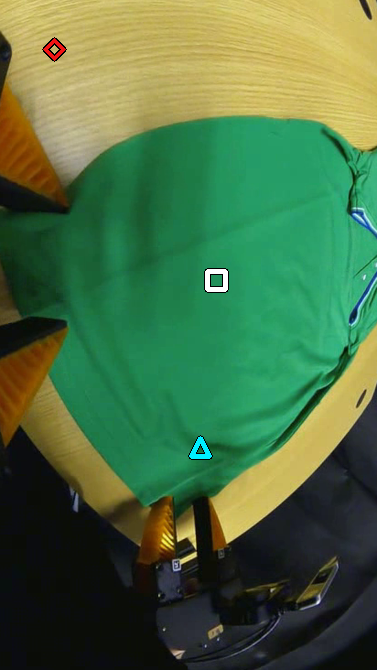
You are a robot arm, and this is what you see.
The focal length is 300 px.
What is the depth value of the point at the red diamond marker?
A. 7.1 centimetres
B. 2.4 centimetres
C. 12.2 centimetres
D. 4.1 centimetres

A

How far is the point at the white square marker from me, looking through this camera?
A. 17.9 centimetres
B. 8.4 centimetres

A

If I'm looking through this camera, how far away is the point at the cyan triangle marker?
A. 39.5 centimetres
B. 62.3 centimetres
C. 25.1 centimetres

C

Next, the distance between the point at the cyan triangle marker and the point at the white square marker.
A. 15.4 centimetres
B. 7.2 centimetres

A

